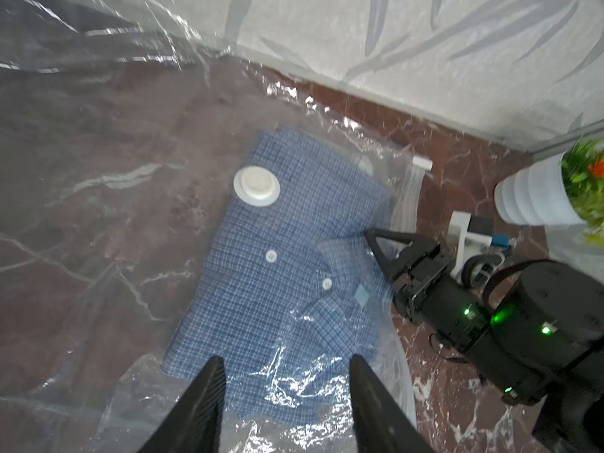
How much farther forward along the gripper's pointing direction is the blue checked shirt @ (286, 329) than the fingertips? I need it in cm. 13 centimetres
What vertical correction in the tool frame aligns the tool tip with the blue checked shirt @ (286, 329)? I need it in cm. down 13 centimetres
